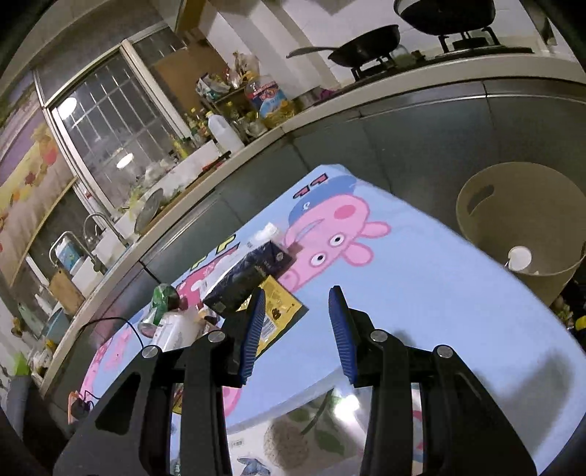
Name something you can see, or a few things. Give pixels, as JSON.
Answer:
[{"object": "beige bin", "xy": [513, 220]}]

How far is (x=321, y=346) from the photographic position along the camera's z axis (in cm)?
17.9

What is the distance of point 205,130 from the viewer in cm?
119.1

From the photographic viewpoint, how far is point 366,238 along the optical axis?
0.243 metres

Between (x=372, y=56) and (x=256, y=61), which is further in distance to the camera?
(x=256, y=61)

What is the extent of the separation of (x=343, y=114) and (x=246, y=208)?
489 mm

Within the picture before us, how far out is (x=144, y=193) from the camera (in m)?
1.064

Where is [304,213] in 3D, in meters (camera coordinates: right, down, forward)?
(0.015, -0.043, 0.371)

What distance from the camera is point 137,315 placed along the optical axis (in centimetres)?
50.9

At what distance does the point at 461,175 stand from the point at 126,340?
966 mm

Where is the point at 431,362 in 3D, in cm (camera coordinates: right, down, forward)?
(5.0, 4.5, 6.3)

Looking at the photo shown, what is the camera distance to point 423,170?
53.1 cm

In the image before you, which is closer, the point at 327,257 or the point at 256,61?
the point at 327,257

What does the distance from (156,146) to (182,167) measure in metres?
0.362

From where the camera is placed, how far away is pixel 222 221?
80.4 cm

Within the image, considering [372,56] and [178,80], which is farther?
[178,80]

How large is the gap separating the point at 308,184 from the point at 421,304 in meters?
0.332

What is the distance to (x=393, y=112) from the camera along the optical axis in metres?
0.471
